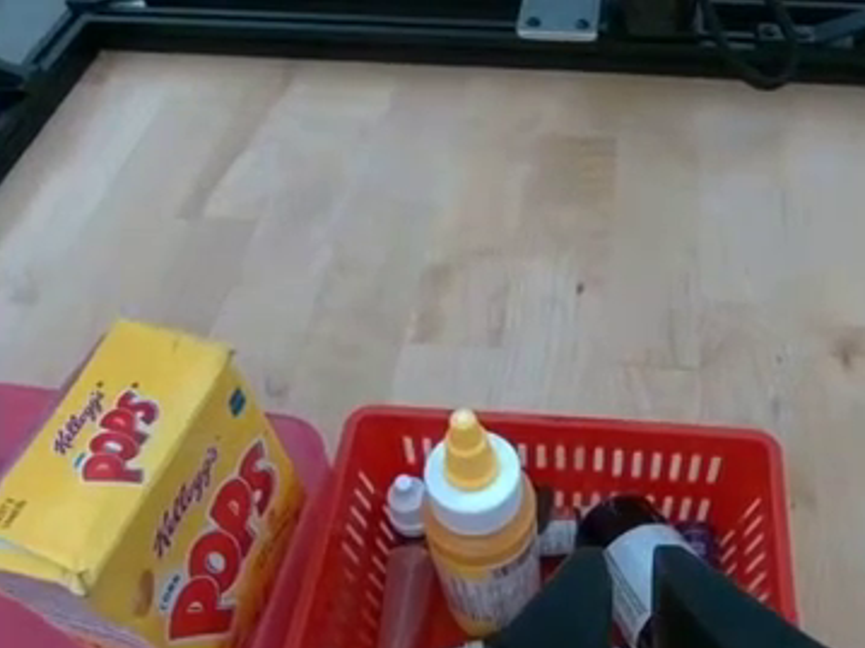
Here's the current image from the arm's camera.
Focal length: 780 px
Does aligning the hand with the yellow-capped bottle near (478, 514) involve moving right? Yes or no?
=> No
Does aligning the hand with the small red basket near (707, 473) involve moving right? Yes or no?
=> Yes
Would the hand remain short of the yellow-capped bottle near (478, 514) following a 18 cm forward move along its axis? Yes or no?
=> No
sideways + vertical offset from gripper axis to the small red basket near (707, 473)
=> Move the gripper 1.8 in right and 2.1 in down.
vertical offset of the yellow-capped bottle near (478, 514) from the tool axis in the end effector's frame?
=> The gripper should go 1.4 in down.
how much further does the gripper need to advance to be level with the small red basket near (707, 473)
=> 6.6 in along the approach axis.
